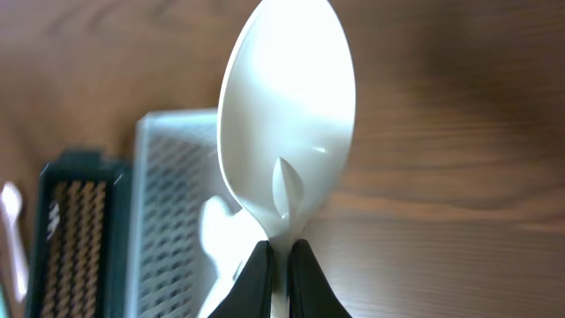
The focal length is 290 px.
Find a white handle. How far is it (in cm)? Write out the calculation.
Position in the image: (20, 274)
Endpoints: (14, 224), (22, 300)
Apparent size = √((22 − 14)² + (300 − 224)²) = 76 px
Actual size ≈ 10.9 cm
Depth = focal length × actual size ÷ apparent size = 290 × 10.9 ÷ 76 = 41.6 cm
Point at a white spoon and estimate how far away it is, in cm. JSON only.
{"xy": [287, 104], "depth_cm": 12.2}
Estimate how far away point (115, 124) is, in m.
0.38
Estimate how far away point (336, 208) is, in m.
0.28
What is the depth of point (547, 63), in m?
0.24
